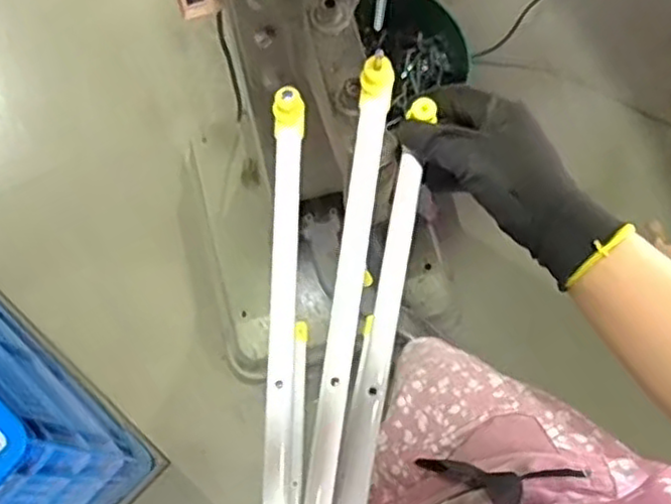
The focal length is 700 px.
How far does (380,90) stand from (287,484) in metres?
0.251

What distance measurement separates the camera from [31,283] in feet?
4.931

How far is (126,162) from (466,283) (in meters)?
0.812

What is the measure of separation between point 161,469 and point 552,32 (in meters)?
1.368

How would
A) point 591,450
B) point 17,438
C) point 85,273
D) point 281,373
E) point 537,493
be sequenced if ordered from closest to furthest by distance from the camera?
point 281,373
point 537,493
point 591,450
point 17,438
point 85,273

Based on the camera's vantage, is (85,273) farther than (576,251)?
Yes

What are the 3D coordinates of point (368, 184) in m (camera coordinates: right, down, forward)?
(0.021, -0.041, 0.451)

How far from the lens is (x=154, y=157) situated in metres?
1.625

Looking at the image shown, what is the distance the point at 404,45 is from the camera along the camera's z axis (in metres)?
0.709

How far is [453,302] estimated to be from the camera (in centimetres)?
146.2

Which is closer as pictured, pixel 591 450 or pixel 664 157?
pixel 591 450

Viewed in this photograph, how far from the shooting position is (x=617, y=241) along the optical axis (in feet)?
1.361

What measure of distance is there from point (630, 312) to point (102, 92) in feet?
4.889

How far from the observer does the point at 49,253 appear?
1539mm

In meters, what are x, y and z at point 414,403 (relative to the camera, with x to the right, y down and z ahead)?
(0.087, 0.169, 0.758)

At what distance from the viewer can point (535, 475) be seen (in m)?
0.511

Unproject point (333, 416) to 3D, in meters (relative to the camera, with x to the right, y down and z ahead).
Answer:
(-0.001, 0.099, 0.409)

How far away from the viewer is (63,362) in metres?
1.423

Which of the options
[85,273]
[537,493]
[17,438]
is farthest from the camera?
[85,273]

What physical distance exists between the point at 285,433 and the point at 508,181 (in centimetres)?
20.7

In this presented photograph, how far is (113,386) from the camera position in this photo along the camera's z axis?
142.4 cm

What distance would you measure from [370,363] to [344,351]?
2.6cm
